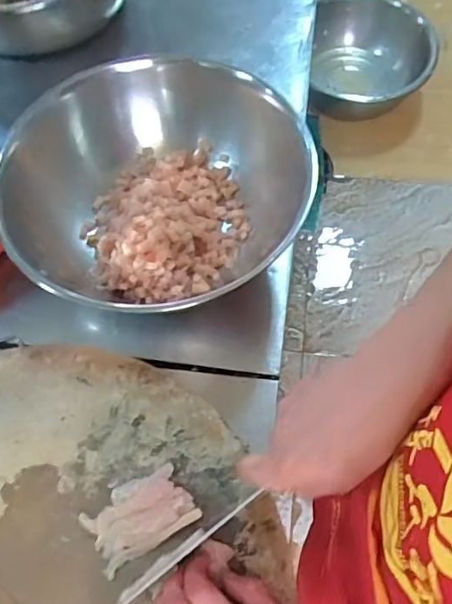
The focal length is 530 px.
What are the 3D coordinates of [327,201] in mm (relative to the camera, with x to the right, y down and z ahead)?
(314, -311, 1632)

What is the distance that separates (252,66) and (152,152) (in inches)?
9.79

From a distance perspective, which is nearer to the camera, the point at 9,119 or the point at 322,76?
the point at 9,119

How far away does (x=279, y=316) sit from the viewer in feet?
2.052

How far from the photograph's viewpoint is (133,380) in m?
0.523

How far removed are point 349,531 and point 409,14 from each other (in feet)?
5.701

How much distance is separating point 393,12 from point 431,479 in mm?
1832

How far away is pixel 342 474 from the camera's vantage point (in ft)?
1.200

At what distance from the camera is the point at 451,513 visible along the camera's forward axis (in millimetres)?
278

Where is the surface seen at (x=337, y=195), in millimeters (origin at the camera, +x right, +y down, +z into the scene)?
(349, -335, 1659)

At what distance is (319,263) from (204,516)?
3.824 ft

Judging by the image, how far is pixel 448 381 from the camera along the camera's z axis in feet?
1.142

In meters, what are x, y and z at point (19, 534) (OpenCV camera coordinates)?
(-0.185, 0.208, 0.471)

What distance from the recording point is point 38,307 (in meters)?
0.642

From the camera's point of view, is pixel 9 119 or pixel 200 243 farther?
pixel 9 119

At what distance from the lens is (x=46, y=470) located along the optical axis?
1.610 feet

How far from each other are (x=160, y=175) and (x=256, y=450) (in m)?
0.360

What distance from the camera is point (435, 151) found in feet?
5.381

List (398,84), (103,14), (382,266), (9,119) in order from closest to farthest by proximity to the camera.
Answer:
(103,14)
(9,119)
(382,266)
(398,84)

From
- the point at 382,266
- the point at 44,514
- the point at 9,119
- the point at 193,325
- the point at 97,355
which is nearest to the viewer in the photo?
the point at 44,514

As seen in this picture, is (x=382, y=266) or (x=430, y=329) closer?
(x=430, y=329)

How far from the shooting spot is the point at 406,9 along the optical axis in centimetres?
172.1

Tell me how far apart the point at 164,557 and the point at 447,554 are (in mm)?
266
